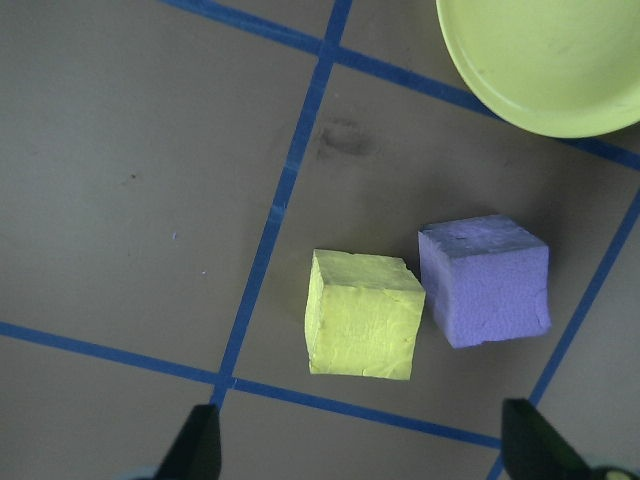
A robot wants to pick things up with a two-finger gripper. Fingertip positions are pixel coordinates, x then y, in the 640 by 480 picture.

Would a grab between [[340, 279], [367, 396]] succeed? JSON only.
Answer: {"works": false, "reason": "finger_hits_object"}

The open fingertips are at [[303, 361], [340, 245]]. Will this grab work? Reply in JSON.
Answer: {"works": true}

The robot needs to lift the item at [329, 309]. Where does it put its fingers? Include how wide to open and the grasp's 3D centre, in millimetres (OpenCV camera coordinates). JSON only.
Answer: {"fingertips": [[291, 307], [423, 335]], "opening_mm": 90, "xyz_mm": [23, 53, 298]}

